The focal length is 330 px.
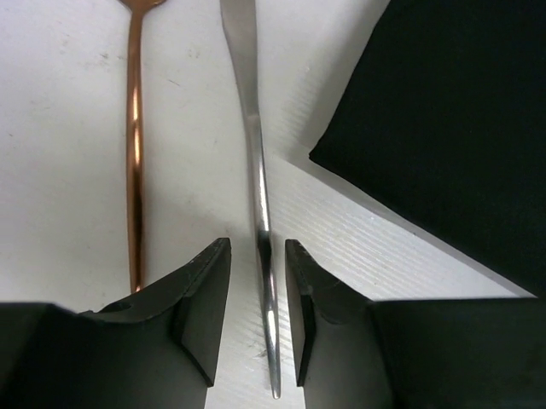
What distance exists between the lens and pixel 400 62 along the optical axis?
0.142 metres

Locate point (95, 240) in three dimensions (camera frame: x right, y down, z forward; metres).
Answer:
(-0.084, 0.015, 0.155)

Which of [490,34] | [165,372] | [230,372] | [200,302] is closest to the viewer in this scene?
[165,372]

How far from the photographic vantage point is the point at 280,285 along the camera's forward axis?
164 mm

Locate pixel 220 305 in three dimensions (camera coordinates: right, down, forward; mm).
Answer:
(-20, 35, 122)

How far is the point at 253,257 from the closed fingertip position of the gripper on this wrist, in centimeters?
1.4

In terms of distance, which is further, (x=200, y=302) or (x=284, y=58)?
(x=284, y=58)

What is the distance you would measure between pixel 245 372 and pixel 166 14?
0.172 m

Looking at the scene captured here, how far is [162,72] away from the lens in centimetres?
14.6

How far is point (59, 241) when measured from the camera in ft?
0.505

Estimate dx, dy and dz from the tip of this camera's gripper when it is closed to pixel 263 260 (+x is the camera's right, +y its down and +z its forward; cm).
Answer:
(0.0, 0.8, 1.1)

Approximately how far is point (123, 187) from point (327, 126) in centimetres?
9.8

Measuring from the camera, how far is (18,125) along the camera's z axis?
14.6 centimetres

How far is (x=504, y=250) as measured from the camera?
16.0 centimetres

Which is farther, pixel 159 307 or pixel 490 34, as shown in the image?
pixel 490 34

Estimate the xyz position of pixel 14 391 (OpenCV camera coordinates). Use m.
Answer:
(-0.024, 0.017, 0.030)

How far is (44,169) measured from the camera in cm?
14.9

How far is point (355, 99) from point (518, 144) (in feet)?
0.260

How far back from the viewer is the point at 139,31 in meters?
0.141

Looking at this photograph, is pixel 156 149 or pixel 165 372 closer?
pixel 165 372

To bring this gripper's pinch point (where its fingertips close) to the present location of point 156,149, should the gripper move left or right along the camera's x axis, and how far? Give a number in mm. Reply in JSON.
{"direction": "left", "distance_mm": 48}

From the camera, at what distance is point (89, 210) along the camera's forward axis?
15.3 centimetres

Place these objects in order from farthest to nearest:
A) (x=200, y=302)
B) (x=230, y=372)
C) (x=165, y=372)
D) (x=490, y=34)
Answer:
(x=230, y=372) → (x=490, y=34) → (x=200, y=302) → (x=165, y=372)

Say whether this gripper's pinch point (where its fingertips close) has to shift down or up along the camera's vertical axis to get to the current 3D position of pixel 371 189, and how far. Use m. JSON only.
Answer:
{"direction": "up", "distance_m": 0.025}

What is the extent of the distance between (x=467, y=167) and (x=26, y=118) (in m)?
0.198

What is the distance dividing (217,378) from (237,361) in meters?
0.014

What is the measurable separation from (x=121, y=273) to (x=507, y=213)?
0.185 metres
